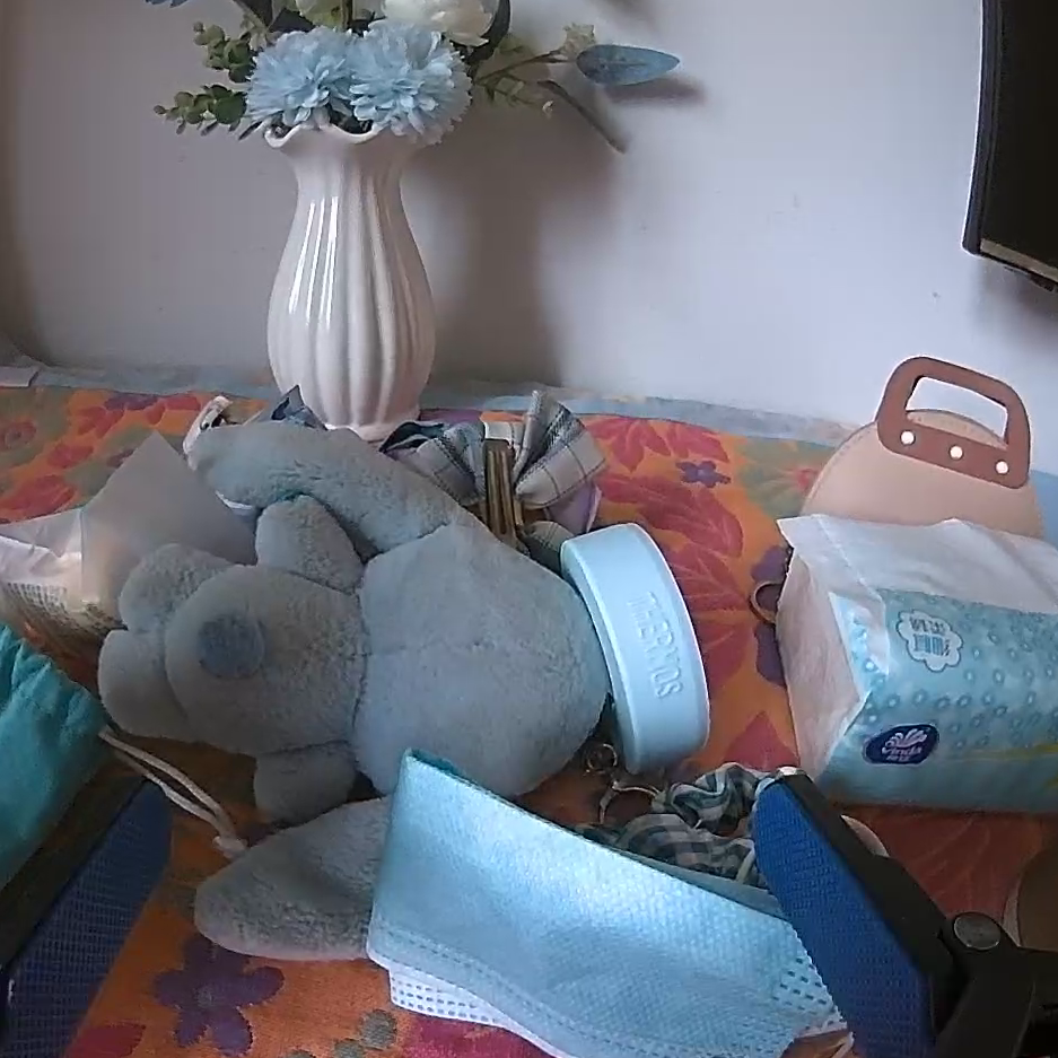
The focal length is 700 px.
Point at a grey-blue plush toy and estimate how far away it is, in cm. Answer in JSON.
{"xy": [383, 629], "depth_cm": 16.9}
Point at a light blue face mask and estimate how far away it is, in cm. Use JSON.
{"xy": [665, 981], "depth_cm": 10.2}
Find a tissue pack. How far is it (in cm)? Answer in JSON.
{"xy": [960, 665], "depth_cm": 14.9}
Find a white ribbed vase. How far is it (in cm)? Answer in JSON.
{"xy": [351, 323], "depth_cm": 33.0}
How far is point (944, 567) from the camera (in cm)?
18.9
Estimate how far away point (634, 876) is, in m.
0.107
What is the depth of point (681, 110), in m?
0.349
